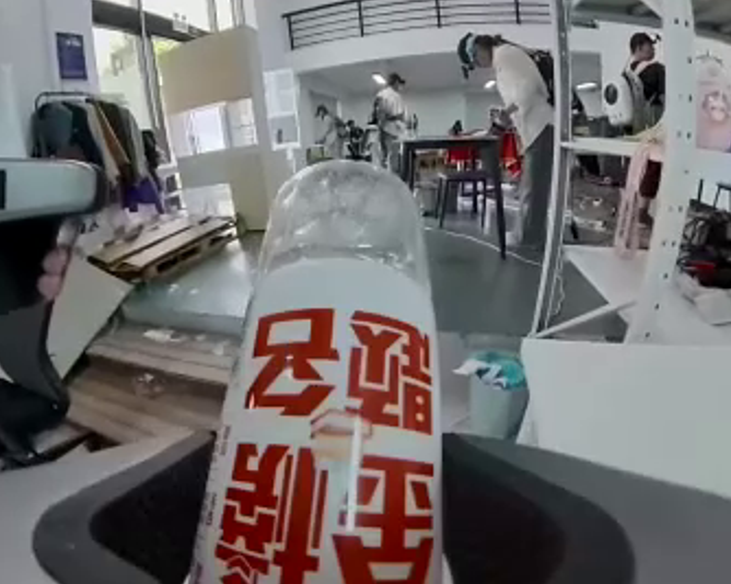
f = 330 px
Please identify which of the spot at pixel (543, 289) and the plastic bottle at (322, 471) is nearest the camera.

The plastic bottle at (322, 471)

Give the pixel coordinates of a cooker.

There isn't a cooker in this view.

